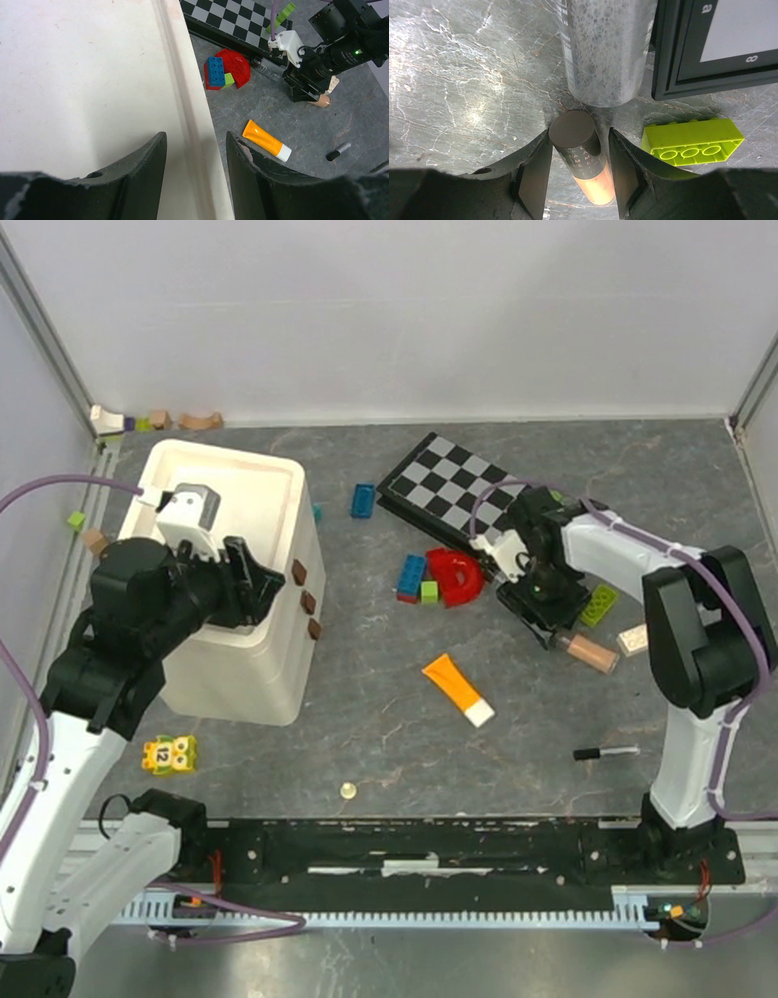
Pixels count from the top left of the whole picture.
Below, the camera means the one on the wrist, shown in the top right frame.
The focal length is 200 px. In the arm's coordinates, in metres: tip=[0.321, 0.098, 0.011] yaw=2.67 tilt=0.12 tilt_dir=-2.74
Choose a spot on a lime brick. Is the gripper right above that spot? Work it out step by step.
Lime brick: at (691, 140)
Going straight down, the gripper lands at: (580, 132)
Gap right in the picture ≈ 0.076 m
Gap up in the picture ≈ 0.006 m, ignoring height (the point only appears below the landing spot because of the viewpoint)
Picture right, in the arm's axes = (cos(yaw), sin(yaw)) = (cos(2.67), sin(2.67)) = (-0.891, 0.454)
Picture up, in the arm's axes = (-sin(yaw), cos(yaw)) = (-0.454, -0.891)
Move = gap right × picture right + gap up × picture up = 0.076 × (-0.891, 0.454) + 0.006 × (-0.454, -0.891) = (-0.070, 0.029) m
Target = tip + move = (0.321, 0.098) + (-0.070, 0.029) = (0.251, 0.127) m
Distance to move = √((-0.070)² + 0.029²) = 0.076 m
Lined up (within 0.02 m)? 0.076 ≥ 0.02, so no
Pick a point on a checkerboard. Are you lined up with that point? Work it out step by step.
Checkerboard: at (719, 40)
Going straight down, the gripper lands at: (580, 132)
Gap right in the picture ≈ 0.043 m
Gap up in the picture ≈ 0.089 m
Picture right, in the arm's axes = (cos(yaw), sin(yaw)) = (cos(2.67), sin(2.67)) = (-0.891, 0.454)
Picture up, in the arm's axes = (-sin(yaw), cos(yaw)) = (-0.454, -0.891)
Move = gap right × picture right + gap up × picture up = 0.043 × (-0.891, 0.454) + 0.089 × (-0.454, -0.891) = (-0.079, -0.060) m
Target = tip + move = (0.321, 0.098) + (-0.079, -0.060) = (0.242, 0.038) m
Distance to move = √((-0.079)² + (-0.060)²) = 0.099 m
Lined up (within 0.02 m)? 0.099 ≥ 0.02, so no
